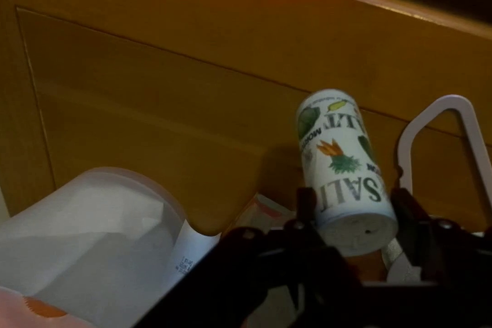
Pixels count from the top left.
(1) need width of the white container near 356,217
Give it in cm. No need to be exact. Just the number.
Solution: 4
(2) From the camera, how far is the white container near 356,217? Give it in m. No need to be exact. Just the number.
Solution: 0.15
